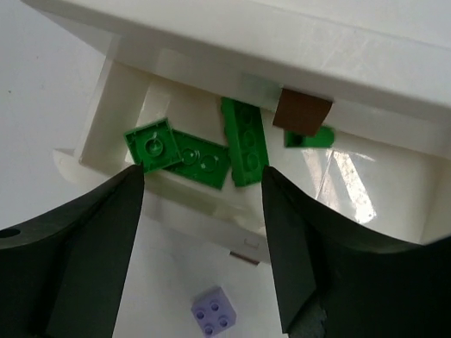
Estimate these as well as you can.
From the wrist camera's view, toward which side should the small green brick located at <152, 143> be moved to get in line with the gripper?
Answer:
right
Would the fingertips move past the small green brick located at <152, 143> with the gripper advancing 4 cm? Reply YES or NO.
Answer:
NO
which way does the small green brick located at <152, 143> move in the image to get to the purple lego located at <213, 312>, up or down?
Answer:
down
